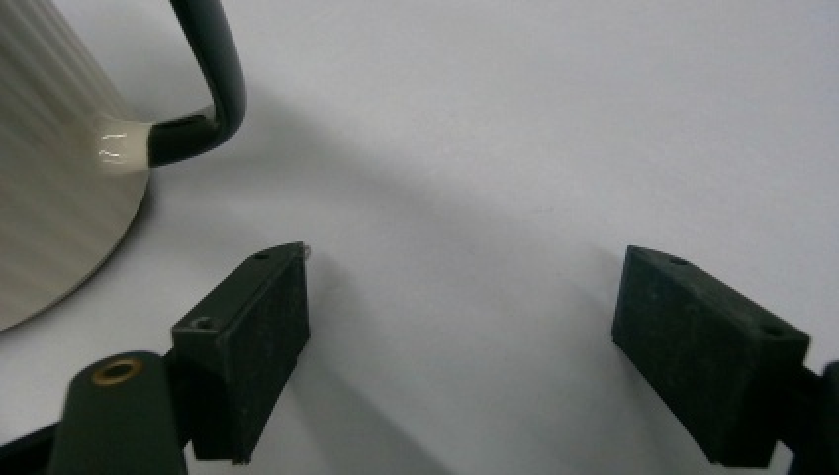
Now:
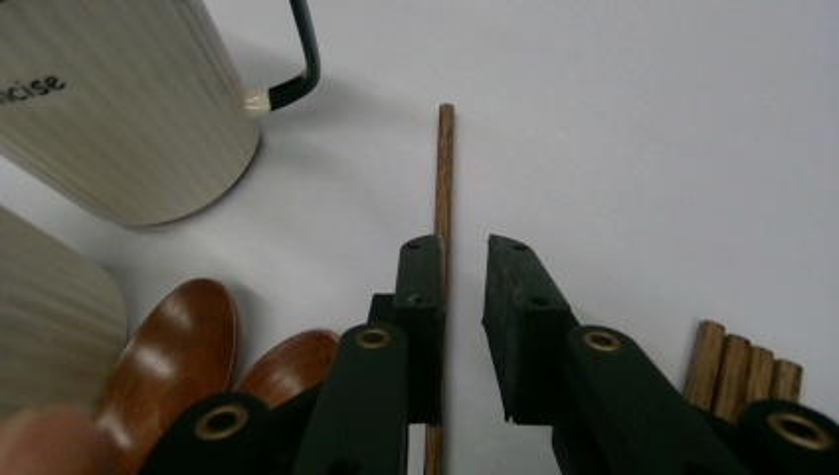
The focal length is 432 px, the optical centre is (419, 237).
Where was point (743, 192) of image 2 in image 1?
out of view
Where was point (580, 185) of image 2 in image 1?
hidden
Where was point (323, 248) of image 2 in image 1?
hidden
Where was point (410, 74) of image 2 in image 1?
[415, 114]
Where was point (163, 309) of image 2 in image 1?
out of view
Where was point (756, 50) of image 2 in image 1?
out of view
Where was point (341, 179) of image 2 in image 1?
hidden
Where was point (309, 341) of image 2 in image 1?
out of view
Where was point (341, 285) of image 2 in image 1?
out of view
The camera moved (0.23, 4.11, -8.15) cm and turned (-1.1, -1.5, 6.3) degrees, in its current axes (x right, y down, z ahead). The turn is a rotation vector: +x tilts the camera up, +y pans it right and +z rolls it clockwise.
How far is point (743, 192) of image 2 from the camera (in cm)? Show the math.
In image 1: out of view, so can't triangulate
Depth by eye ≈ 16.9 cm
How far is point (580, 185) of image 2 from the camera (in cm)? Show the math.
In image 1: hidden, so can't triangulate
Depth by eye ≈ 17.7 cm
